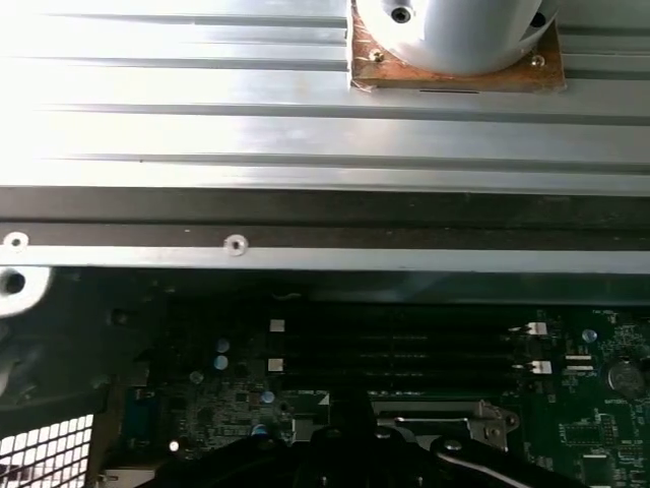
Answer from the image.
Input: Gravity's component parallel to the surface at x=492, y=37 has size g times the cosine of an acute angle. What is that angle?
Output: 17 degrees
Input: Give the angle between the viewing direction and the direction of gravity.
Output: 15 degrees
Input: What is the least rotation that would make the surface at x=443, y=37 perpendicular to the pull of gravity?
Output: 72 degrees
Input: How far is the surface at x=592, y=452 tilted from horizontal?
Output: 1 degree
